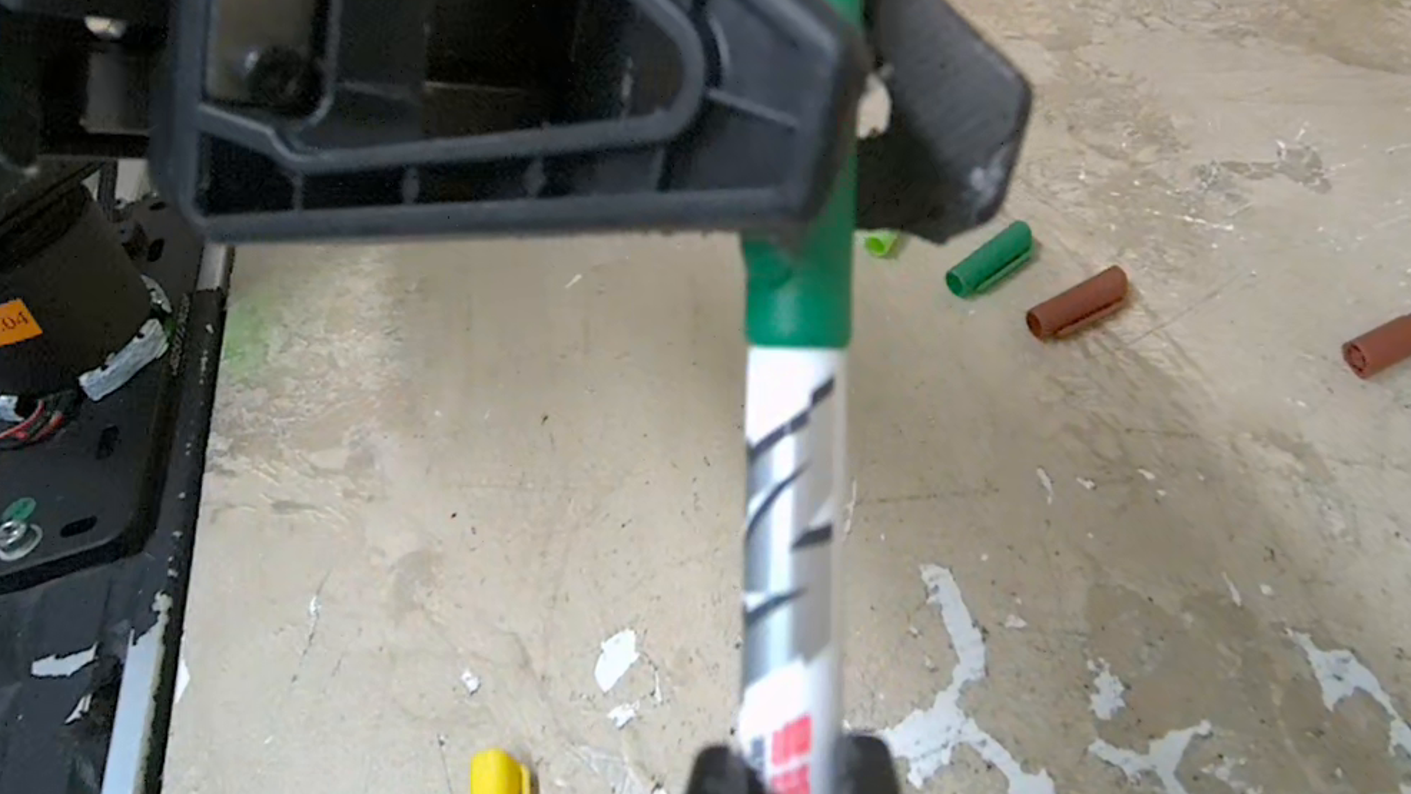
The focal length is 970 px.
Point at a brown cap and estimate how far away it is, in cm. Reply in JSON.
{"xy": [1069, 312], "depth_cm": 35.7}
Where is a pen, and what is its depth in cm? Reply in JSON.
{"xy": [497, 771], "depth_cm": 25.1}
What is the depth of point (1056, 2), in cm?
55.0
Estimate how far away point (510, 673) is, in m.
0.281
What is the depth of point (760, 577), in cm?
9.1
